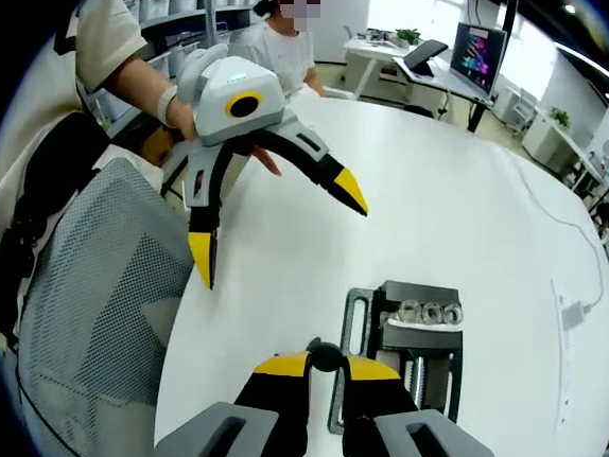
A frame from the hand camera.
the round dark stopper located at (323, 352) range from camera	4 in
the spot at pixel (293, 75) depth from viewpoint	28 in
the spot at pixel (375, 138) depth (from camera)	16 in
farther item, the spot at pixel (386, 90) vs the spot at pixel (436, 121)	The spot at pixel (386, 90)
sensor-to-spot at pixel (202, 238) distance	7 in
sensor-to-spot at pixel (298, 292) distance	9 in
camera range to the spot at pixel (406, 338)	6 in
